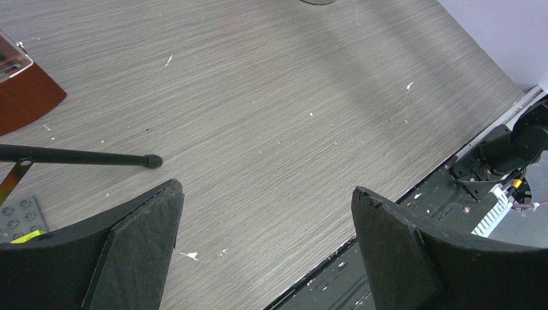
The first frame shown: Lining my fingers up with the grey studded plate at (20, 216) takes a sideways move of 27 cm to the left.
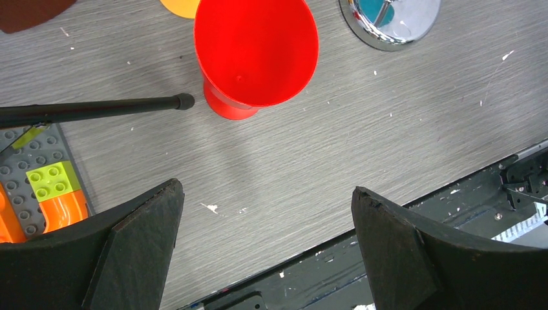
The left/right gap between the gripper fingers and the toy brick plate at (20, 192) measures 25 cm to the left.
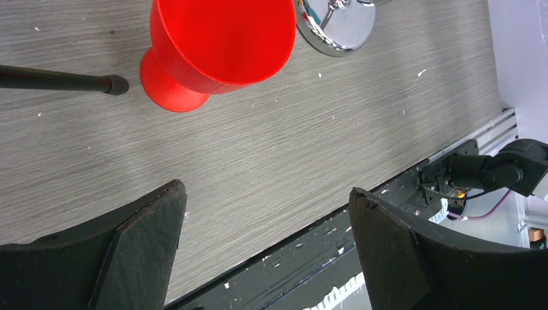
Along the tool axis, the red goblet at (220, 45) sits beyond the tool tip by 13 cm.
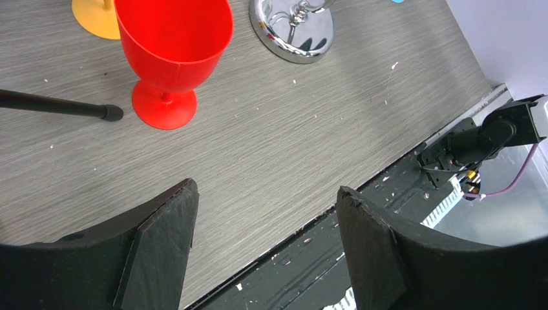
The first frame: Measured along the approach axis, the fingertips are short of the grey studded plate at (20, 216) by 6 cm.
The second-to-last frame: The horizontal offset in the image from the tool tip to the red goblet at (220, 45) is 4 cm to the left.
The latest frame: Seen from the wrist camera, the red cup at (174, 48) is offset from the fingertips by 9 cm to the left.
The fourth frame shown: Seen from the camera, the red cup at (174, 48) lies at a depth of 27 cm.
